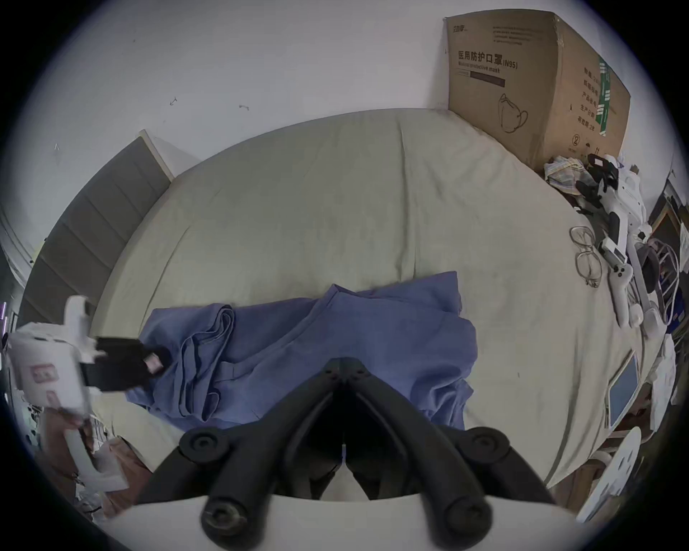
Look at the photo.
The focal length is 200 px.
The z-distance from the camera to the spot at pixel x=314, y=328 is 0.197 m.
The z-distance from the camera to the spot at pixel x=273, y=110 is 0.669 m.
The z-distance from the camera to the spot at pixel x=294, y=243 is 0.292 m.
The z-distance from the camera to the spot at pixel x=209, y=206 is 0.430 m.
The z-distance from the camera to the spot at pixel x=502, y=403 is 0.134 m.
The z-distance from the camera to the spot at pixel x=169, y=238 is 0.402 m.
